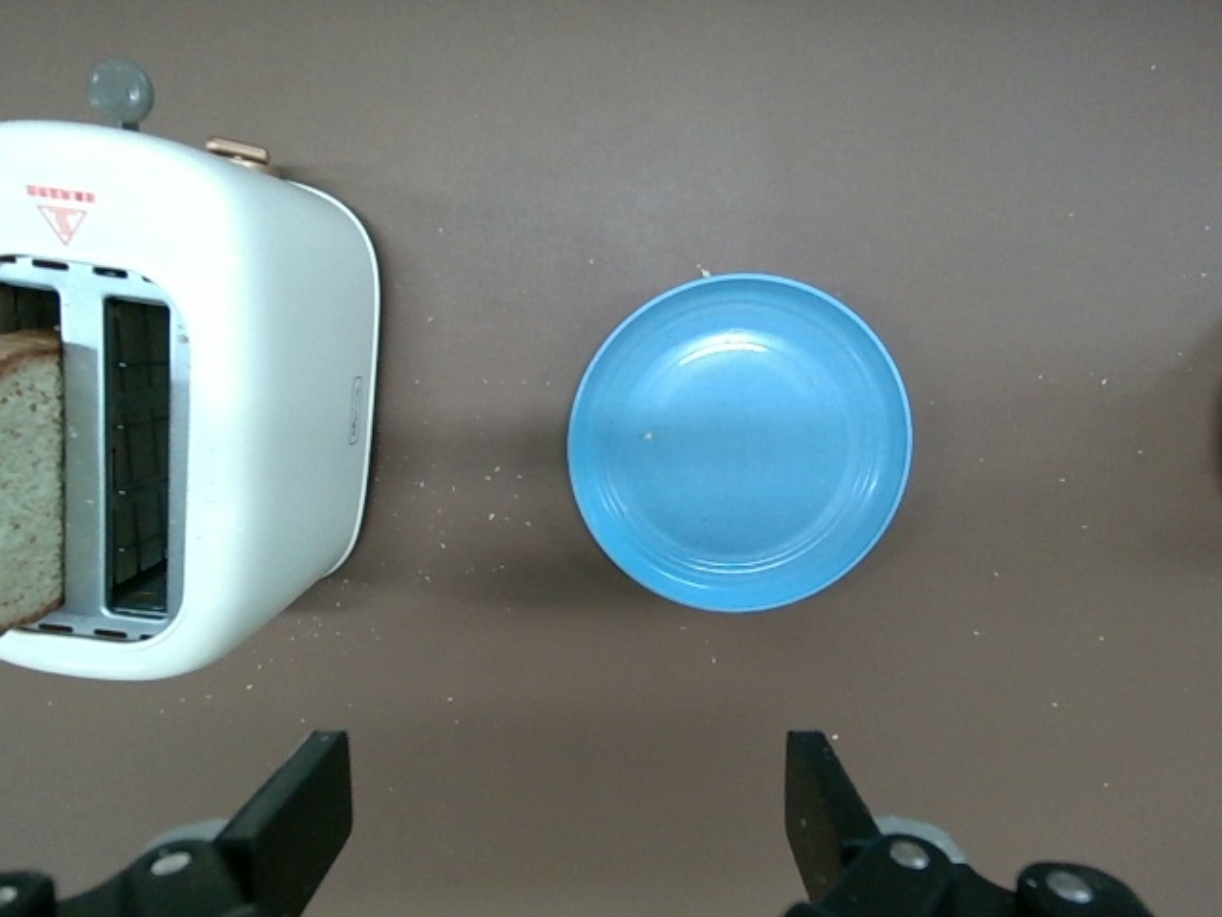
The actual distance between the slice at (31, 367) and the toaster at (205, 285) is close to 2.7in.
The blue plate is approximately 7.8in in width.
Of the pair the blue plate and the slice, the one farther out is the blue plate.
The depth at the toaster is 10.8in.
